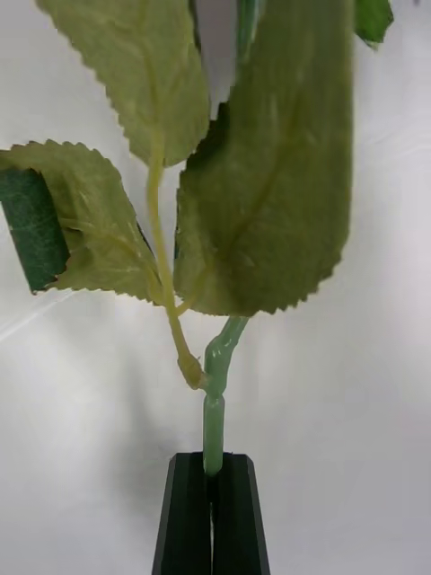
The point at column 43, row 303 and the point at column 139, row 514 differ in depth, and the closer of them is the point at column 43, row 303.
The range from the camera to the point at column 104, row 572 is 140 mm.
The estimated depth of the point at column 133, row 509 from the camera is 138 mm.
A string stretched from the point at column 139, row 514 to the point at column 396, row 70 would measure 191 mm.
